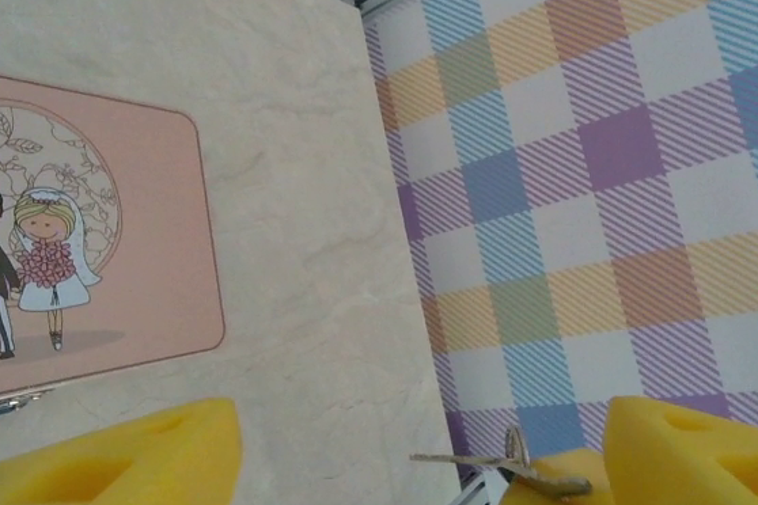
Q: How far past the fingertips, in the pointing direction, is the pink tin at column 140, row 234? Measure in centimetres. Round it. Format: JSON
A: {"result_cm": 24}
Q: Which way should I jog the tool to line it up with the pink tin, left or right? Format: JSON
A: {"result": "left"}
